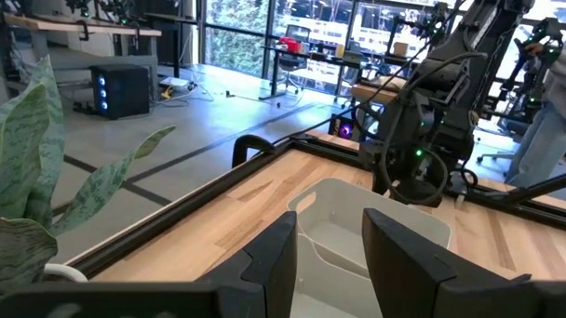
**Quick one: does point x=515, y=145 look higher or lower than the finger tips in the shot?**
Higher

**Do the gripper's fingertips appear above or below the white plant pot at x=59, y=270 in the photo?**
Above

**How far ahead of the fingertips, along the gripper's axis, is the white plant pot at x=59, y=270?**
11.0 cm

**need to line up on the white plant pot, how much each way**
Left by 21.4 cm, down by 10.9 cm

